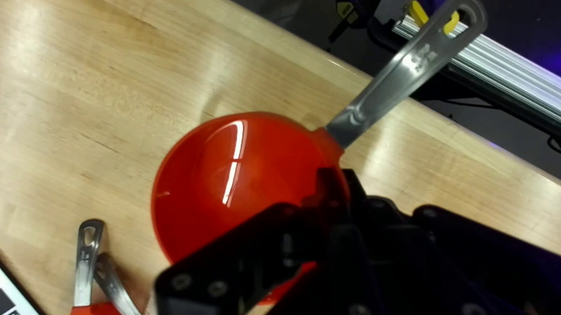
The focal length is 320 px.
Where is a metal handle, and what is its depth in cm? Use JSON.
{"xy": [407, 72], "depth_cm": 14.4}
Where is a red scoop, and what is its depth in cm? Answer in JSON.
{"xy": [239, 175], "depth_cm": 18.0}
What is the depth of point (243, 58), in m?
0.259
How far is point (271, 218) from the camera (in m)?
0.115
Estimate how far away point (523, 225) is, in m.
0.285
